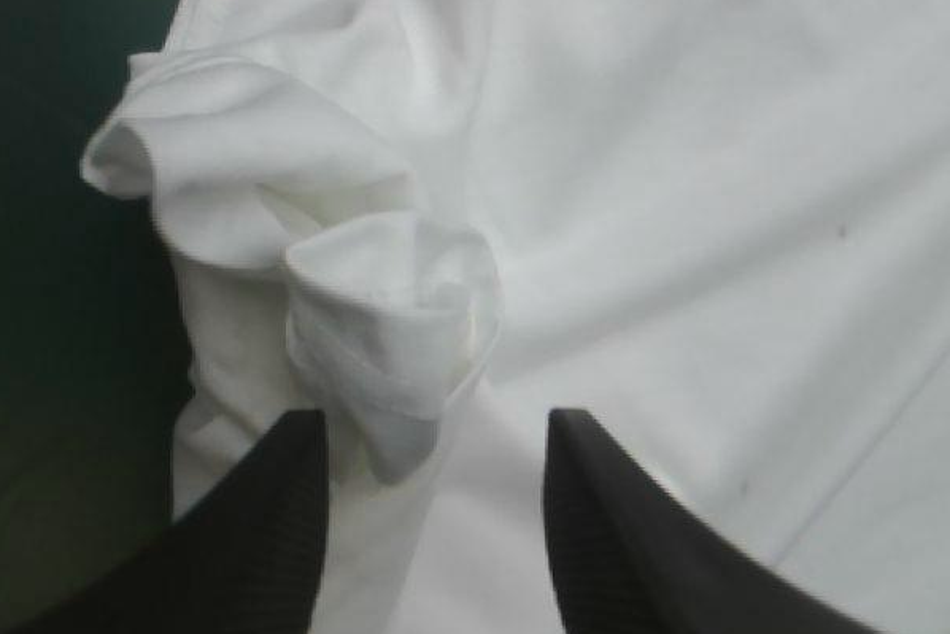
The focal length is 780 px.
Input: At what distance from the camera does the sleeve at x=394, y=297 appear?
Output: It's about 12.8 centimeters away.
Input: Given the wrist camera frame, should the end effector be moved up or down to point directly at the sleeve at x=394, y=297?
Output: Up, toward the sleeve at x=394, y=297.
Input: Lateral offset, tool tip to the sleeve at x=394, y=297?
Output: 0.8 centimeters to the left.
